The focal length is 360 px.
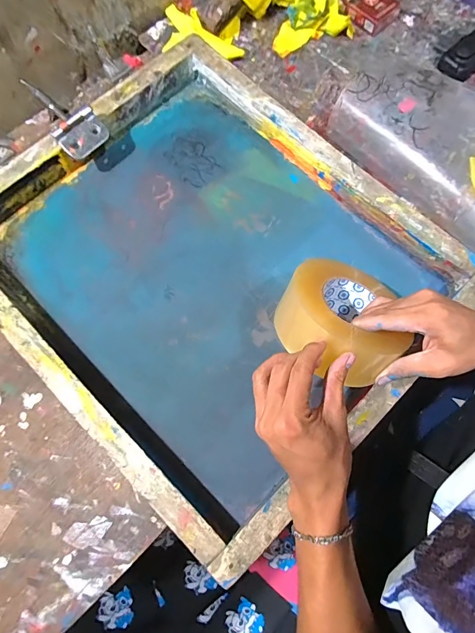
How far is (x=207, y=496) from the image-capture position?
1.259 feet

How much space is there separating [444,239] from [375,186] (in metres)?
0.11

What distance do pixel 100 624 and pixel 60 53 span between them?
1192mm

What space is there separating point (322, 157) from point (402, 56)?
26.0 centimetres

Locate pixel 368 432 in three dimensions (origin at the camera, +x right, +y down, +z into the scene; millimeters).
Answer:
(142, 125, 357)

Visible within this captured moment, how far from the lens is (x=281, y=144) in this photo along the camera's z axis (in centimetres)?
53.6

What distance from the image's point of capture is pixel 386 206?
1.488ft

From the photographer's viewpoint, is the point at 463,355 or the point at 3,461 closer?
the point at 463,355

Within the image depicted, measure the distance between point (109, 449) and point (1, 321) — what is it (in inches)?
7.81

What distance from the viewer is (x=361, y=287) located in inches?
15.64

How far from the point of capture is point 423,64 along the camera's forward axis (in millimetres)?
573

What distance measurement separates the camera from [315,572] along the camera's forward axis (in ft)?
0.89

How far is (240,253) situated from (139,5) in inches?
17.23

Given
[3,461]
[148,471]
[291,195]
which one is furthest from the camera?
[291,195]

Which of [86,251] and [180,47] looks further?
[180,47]

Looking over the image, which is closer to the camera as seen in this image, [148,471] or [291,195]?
[148,471]

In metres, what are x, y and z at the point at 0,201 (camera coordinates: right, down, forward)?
(-0.295, -0.139, 0.538)

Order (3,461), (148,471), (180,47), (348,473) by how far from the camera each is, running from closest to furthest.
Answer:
(348,473)
(148,471)
(3,461)
(180,47)

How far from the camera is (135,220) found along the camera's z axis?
0.53 m

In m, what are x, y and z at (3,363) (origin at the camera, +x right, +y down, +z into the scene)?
(-0.274, 0.064, 0.480)

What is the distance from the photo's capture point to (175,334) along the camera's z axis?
0.47 meters

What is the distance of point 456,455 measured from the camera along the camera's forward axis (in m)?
0.40

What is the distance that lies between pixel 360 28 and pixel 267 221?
1.198 ft
